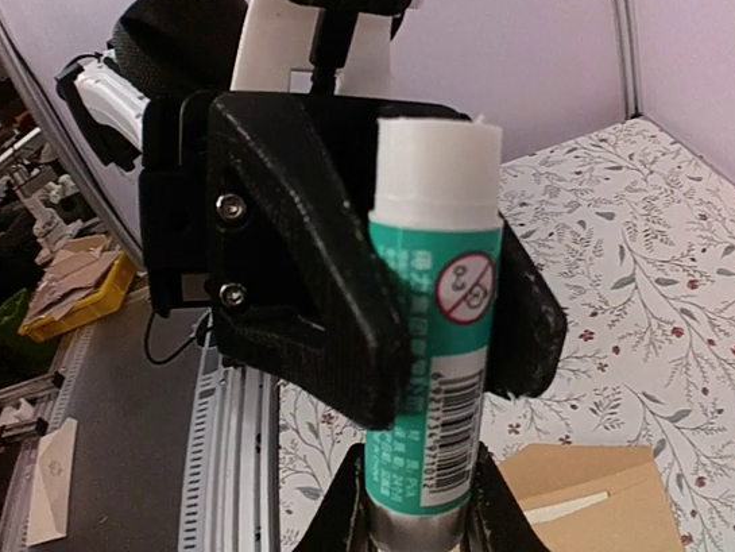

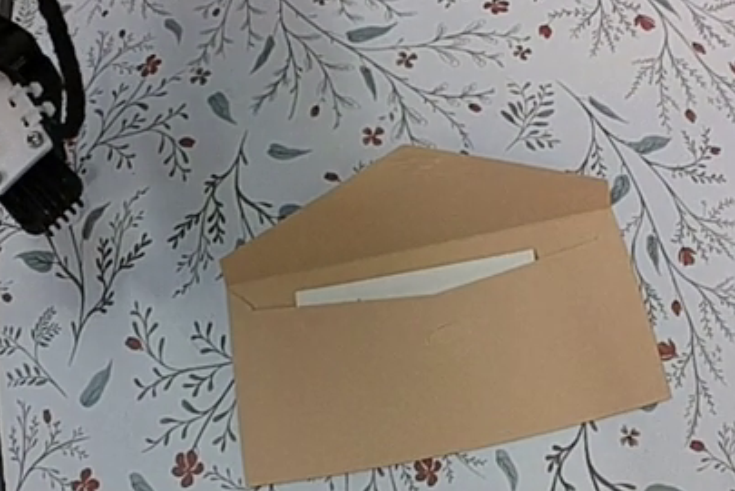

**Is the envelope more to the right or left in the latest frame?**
right

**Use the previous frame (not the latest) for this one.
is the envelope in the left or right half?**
left

